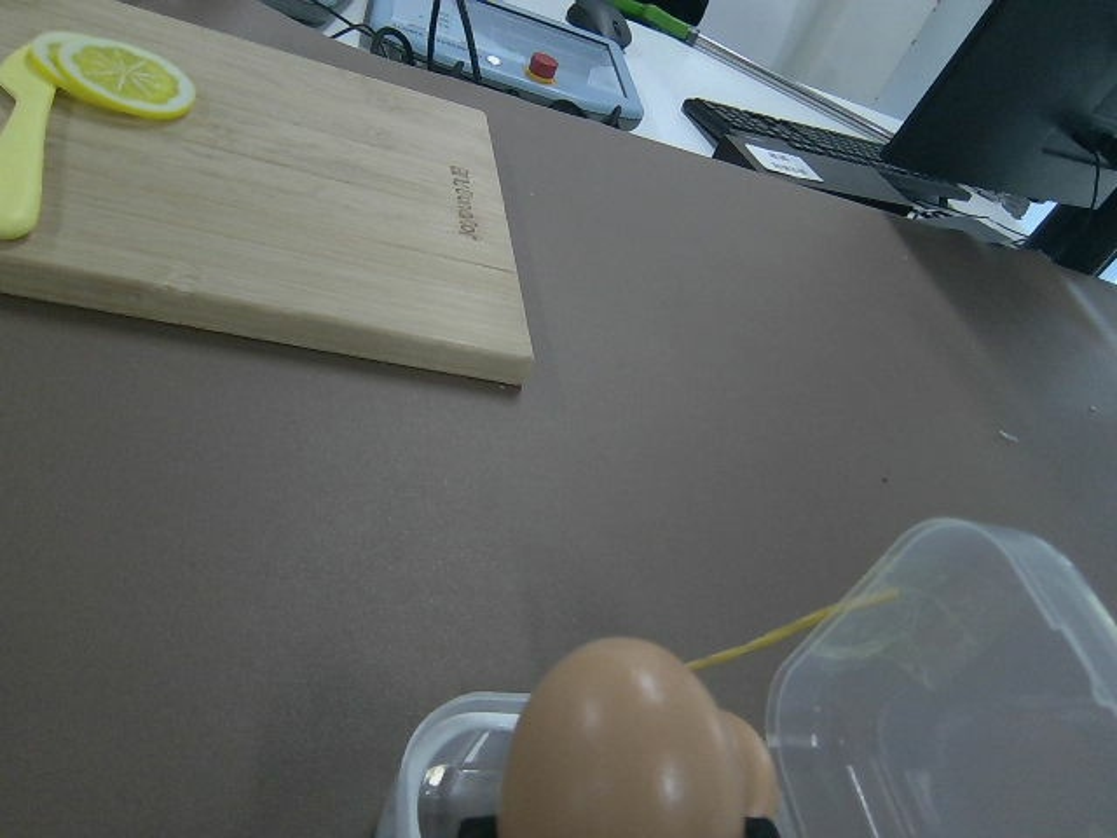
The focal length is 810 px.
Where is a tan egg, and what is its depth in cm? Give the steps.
Pixel: (622, 751)
Edge pixels: (513, 738), (728, 738)
Size in the image = 728 - 513 = 215 px
Real size: about 3.8 cm
Distance from the camera = focal length * real size / size in the image = 810 * 3.8 / 215 = 14.3 cm
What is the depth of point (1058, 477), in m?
0.50
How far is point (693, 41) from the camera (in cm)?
127.7
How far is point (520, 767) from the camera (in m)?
0.14
